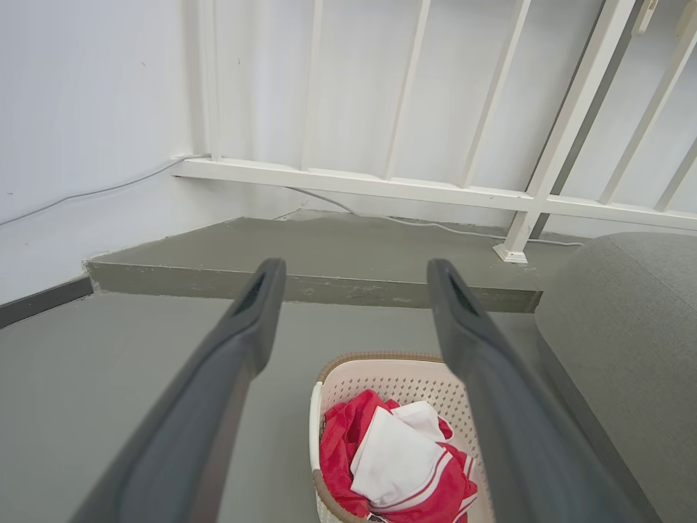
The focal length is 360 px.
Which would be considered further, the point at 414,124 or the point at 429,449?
the point at 414,124

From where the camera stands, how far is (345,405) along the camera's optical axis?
0.519 m

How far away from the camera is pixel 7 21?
44.6 cm

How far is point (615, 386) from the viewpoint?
1.693 ft

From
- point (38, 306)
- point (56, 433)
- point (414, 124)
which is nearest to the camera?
point (56, 433)

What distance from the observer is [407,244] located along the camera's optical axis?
0.969m

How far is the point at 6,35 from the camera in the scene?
0.453 m

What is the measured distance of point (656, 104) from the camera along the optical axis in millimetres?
786

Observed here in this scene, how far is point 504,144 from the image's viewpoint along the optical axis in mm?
1033

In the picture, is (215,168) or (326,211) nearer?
(215,168)

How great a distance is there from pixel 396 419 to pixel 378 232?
0.577 m

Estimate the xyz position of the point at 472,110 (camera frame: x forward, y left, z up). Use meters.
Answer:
(0.995, -0.354, 0.433)

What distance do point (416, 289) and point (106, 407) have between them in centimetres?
63.4

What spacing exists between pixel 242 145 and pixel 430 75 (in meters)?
0.535

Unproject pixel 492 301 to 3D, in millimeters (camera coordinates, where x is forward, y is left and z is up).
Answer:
(874, -354, -96)

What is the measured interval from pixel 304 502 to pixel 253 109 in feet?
2.614

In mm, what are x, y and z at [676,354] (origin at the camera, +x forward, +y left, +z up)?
(442, -418, -120)

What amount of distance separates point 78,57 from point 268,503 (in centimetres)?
73.6

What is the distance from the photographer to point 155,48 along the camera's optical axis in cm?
60.6

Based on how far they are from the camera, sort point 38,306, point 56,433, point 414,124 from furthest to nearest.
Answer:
point 414,124, point 38,306, point 56,433

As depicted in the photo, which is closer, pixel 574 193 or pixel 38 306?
pixel 38 306

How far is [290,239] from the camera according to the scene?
0.908 meters

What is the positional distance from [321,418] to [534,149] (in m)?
0.972
